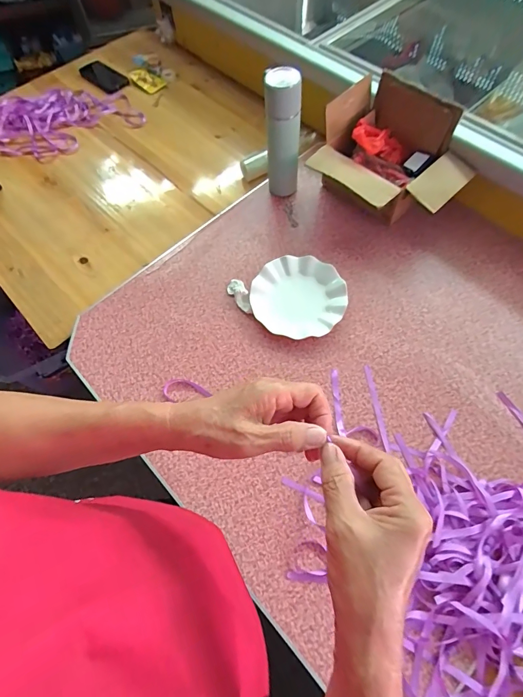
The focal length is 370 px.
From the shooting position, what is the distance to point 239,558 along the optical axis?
0.552 metres

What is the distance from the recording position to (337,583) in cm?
23.9

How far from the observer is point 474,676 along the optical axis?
0.481 meters

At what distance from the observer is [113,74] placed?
111.6 centimetres

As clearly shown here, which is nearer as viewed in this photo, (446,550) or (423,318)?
(446,550)

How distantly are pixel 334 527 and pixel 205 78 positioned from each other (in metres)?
1.238

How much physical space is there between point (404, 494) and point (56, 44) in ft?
8.683

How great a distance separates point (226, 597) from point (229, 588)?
0.024 metres

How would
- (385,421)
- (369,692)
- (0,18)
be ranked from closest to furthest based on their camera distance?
(369,692) < (385,421) < (0,18)

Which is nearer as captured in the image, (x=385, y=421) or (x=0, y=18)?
(x=385, y=421)

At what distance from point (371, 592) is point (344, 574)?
0.69 inches

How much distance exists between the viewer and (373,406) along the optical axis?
64.3 cm

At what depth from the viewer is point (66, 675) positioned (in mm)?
166

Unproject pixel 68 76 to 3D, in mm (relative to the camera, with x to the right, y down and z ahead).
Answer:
(-581, -818, 1113)

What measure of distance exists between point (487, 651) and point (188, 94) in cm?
136.8

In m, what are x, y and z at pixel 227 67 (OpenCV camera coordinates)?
(-0.099, -0.819, 1.079)

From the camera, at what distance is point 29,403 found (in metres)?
0.330

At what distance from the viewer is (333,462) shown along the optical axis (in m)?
0.281

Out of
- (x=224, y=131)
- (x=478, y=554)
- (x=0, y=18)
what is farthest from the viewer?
(x=0, y=18)

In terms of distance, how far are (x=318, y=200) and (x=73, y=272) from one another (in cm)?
57.5

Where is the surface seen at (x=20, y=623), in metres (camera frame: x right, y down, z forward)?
(-0.109, 0.125, 0.168)

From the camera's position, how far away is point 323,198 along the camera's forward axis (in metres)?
0.838
